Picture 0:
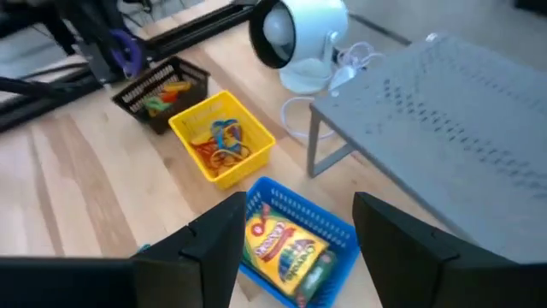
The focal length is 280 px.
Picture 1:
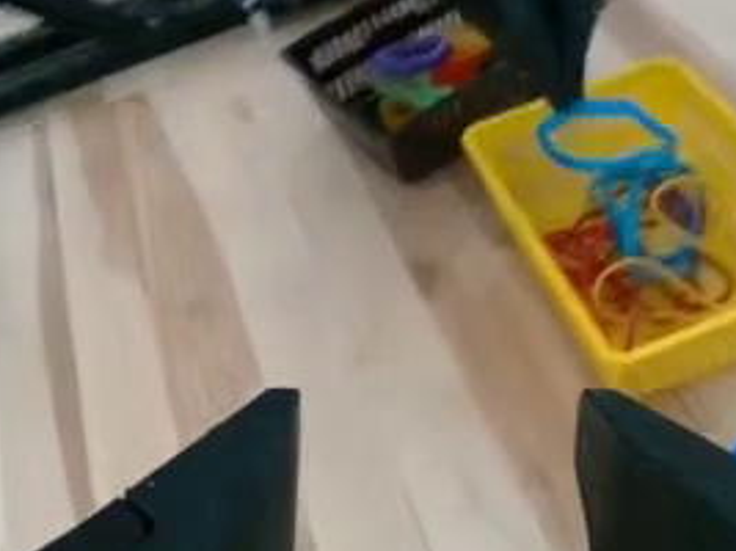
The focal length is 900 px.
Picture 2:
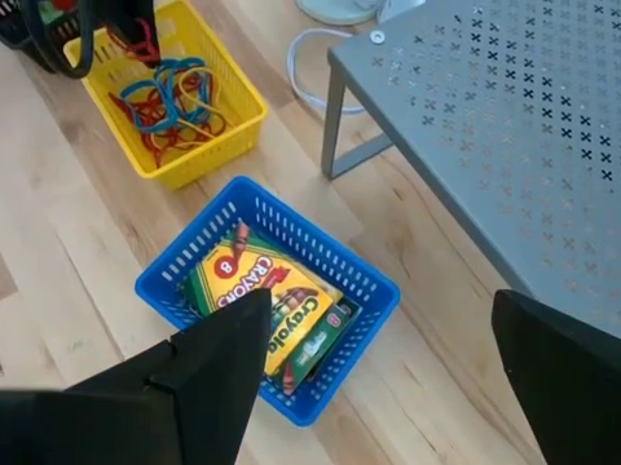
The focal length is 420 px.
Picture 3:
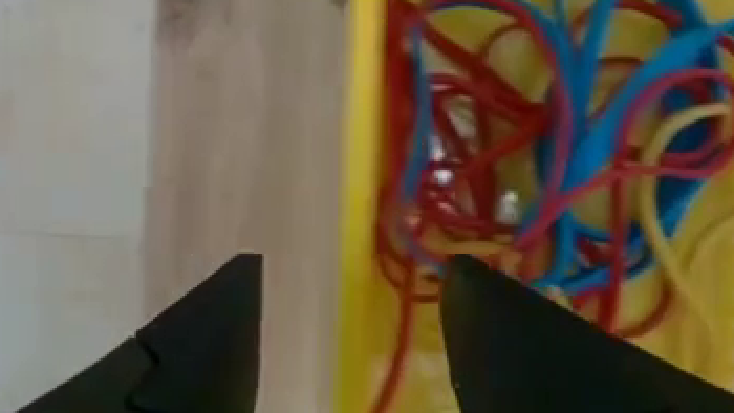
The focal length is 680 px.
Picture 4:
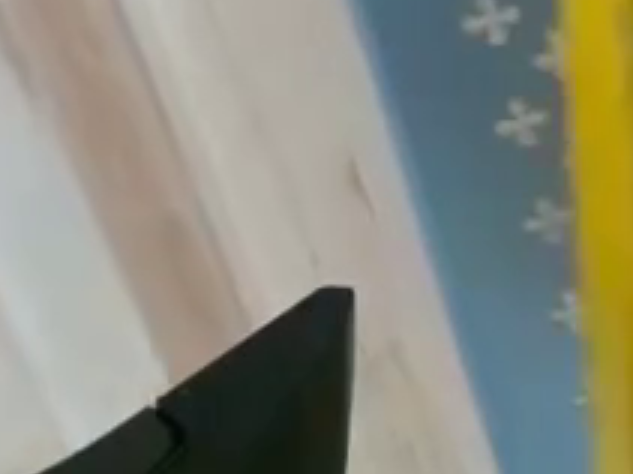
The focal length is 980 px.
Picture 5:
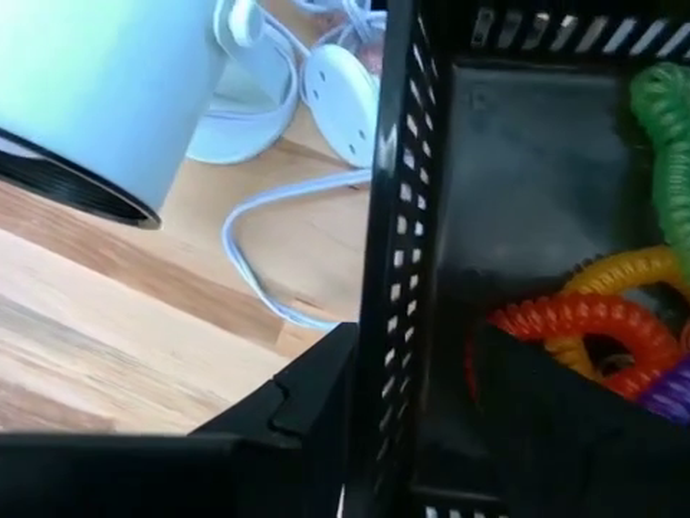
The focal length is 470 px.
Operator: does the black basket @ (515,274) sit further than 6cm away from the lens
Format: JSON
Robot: {"answer": true}
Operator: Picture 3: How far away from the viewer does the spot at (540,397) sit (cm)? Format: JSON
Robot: {"answer_cm": 7.6}
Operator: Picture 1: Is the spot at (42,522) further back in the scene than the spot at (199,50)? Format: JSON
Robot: {"answer": false}
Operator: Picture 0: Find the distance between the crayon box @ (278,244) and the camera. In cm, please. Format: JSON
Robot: {"answer_cm": 34.4}
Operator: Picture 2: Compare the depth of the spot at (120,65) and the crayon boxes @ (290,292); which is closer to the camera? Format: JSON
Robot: {"answer": "crayon boxes @ (290,292)"}
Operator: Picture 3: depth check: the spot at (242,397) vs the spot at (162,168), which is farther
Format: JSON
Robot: {"answer": "spot at (162,168)"}
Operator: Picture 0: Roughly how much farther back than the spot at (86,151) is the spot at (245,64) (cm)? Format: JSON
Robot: {"answer_cm": 11.6}
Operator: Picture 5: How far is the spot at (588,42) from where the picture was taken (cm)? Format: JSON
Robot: {"answer_cm": 12.3}
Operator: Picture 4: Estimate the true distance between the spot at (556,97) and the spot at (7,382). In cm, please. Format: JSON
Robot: {"answer_cm": 26.8}
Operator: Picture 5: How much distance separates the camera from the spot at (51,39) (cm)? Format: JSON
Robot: {"answer_cm": 14.9}
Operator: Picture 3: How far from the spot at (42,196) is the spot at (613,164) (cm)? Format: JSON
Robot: {"answer_cm": 13.4}
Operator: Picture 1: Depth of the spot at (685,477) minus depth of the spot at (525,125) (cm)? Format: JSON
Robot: {"answer_cm": -36.0}
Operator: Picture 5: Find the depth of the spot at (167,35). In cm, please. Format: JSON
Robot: {"answer_cm": 17.1}
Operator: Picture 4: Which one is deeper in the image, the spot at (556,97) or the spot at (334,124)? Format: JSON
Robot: {"answer": "spot at (334,124)"}
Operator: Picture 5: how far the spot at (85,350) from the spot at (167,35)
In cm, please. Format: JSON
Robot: {"answer_cm": 24.8}
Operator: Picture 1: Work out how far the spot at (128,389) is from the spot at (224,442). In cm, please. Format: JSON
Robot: {"answer_cm": 37.9}
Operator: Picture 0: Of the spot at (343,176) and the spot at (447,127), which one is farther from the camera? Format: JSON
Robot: {"answer": "spot at (343,176)"}
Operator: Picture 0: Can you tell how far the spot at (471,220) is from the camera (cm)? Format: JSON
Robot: {"answer_cm": 22.5}
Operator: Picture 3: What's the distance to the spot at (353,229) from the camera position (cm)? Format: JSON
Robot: {"answer_cm": 11.0}
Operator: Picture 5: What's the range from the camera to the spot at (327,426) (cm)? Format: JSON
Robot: {"answer_cm": 7.1}
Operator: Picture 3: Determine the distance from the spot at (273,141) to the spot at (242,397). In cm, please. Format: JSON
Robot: {"answer_cm": 9.3}
